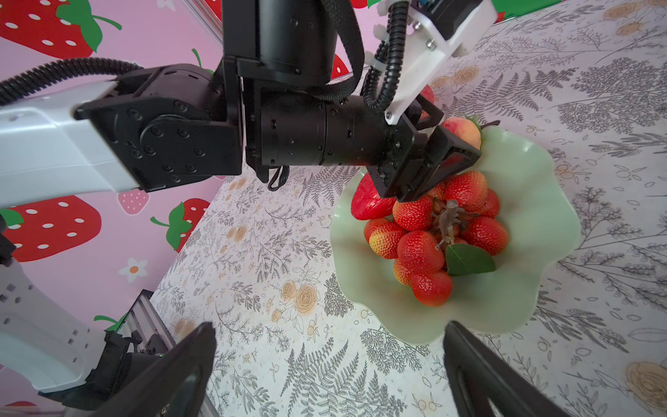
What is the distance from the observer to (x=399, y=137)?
17.7cm

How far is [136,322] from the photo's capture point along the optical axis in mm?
596

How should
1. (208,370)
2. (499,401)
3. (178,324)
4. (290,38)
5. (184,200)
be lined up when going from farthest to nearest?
(184,200), (178,324), (290,38), (208,370), (499,401)

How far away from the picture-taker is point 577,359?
0.588 feet

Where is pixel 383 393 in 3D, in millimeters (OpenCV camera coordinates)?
(54, 182, 237)

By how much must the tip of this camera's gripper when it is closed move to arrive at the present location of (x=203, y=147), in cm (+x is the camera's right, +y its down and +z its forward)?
(-7.4, -8.1, 4.3)

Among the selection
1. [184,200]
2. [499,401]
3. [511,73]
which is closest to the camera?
[499,401]

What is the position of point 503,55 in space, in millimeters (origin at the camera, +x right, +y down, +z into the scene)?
(279, -221, 374)

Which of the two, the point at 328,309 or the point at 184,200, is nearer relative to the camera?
the point at 328,309

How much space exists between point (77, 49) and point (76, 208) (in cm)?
35.0

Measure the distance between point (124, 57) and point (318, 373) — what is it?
82.0 centimetres

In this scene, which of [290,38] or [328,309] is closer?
[290,38]

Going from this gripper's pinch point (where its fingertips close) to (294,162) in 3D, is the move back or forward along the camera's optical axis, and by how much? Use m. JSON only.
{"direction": "forward", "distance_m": 0.072}

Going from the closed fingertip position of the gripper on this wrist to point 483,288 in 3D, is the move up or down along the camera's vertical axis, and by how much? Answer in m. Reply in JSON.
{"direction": "down", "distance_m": 0.025}

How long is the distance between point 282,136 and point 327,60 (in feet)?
0.16

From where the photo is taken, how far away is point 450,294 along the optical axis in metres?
0.22

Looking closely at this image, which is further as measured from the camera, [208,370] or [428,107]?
[428,107]

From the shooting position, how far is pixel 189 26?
2.308 feet

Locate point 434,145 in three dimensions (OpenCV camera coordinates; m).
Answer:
(0.084, -0.043, 0.187)

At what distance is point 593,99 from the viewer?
26.7cm

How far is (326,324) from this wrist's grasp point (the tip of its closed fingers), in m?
0.24

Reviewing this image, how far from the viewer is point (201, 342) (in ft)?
0.28

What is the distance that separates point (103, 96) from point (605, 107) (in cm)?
44.6

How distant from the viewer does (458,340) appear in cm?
8.4

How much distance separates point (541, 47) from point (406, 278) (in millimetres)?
379

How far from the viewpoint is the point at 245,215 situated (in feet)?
1.87

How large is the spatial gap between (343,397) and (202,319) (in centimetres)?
33.5
